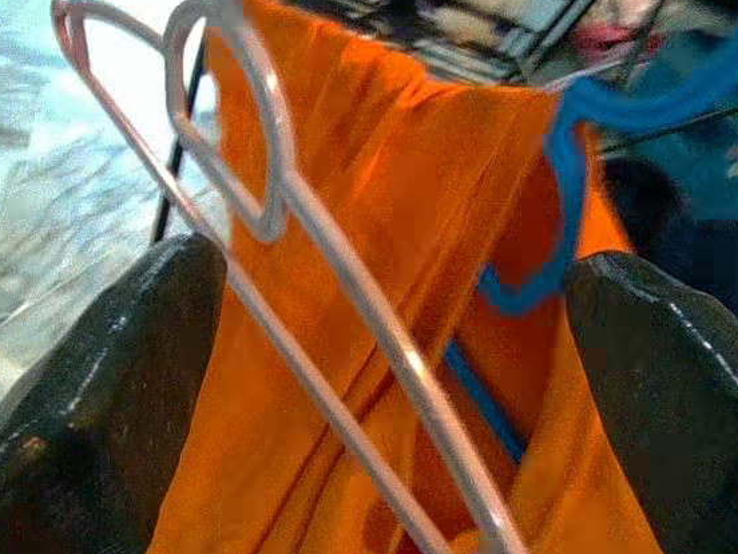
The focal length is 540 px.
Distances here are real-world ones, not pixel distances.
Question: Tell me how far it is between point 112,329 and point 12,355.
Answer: 95 centimetres

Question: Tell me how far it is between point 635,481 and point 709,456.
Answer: 2 centimetres

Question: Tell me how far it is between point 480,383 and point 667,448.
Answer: 13 centimetres

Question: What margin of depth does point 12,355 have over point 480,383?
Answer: 64 centimetres

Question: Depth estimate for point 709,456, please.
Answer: 7 centimetres

